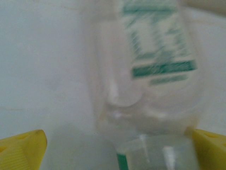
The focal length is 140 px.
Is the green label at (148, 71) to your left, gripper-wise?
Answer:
no
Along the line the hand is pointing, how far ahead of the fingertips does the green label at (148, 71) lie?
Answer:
0.042 metres
